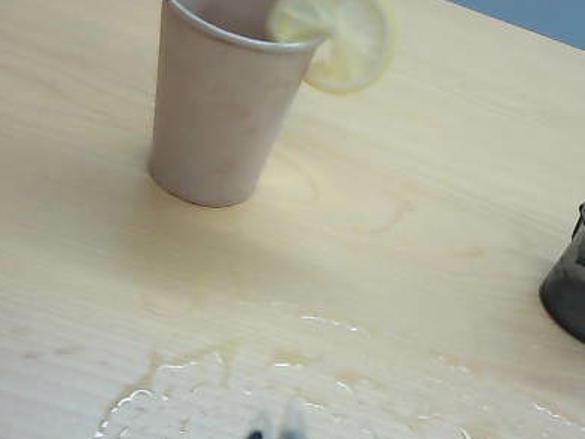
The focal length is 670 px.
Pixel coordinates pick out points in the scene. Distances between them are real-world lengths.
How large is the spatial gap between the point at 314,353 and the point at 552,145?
30.1cm

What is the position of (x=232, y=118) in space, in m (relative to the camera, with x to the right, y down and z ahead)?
(-0.025, -0.043, 0.285)

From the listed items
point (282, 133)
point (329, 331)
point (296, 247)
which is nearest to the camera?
point (329, 331)

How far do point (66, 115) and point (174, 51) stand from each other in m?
0.099

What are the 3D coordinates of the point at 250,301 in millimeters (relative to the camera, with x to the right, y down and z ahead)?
(-17, 34, 285)

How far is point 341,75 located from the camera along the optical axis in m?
0.289

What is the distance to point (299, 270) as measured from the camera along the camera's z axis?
12.11 inches

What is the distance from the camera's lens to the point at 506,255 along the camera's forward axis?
364 millimetres

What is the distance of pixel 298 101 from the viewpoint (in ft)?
1.396

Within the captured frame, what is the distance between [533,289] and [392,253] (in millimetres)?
79

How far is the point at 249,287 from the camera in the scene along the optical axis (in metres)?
0.291

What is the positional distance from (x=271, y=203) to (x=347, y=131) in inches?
3.94

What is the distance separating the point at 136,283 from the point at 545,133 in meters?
0.351

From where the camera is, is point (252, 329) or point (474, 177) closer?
point (252, 329)

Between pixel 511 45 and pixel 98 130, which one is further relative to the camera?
pixel 511 45

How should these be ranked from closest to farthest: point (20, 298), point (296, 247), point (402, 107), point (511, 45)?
point (20, 298) → point (296, 247) → point (402, 107) → point (511, 45)

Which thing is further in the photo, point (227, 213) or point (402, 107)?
point (402, 107)

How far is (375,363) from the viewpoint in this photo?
278mm

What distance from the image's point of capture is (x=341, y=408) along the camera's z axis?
0.842ft

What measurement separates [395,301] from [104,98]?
0.613 feet

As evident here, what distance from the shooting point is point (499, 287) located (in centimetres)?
34.0

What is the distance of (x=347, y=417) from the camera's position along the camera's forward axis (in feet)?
0.835

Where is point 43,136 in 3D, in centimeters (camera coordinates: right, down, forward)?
(-11.7, -4.0, 32.7)
